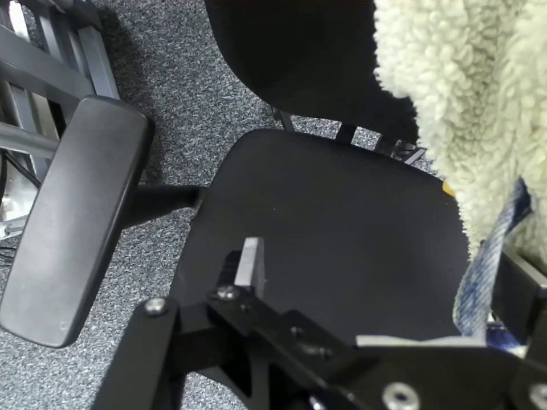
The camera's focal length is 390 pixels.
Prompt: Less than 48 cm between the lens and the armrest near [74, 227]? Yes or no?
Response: yes

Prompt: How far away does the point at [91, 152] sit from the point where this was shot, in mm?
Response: About 371 mm from the camera.

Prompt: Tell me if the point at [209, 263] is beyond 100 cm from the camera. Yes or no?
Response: no

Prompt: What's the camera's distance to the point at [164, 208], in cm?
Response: Estimated at 58.0 cm.

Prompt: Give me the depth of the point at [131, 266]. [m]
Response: That's 1.120 m.

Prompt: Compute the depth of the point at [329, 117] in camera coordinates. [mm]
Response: I'd estimate 524 mm.

